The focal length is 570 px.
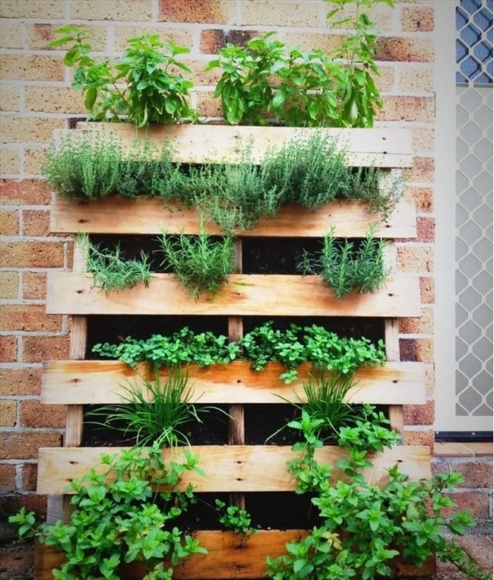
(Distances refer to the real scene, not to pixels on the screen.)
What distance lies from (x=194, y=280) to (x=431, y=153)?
4.19 feet

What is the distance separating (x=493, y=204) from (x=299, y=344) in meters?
1.27

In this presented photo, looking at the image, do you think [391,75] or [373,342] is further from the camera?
[391,75]

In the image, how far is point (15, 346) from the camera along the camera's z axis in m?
2.39

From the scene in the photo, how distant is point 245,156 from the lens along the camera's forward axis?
2033 millimetres

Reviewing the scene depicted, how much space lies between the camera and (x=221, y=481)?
1915 millimetres

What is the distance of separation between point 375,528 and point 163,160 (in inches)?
55.1

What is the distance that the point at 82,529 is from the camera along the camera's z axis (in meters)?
1.76

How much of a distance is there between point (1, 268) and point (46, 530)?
112 centimetres

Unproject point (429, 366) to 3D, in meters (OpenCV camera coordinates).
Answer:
(0.80, 0.33, 2.48)

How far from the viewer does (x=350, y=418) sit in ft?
6.68

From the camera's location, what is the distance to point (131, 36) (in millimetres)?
2479

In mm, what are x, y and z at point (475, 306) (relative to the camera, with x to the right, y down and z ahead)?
(1042, 76, 2592)

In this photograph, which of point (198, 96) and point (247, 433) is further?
point (198, 96)

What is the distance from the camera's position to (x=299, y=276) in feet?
6.66

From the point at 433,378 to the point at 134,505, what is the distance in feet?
4.50

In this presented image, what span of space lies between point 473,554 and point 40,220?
2214 millimetres

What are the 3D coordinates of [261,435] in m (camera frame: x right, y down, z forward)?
(0.05, 0.52, 2.04)

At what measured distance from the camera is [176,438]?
76.0 inches

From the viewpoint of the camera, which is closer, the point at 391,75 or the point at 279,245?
the point at 279,245

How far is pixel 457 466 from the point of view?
2.47 meters
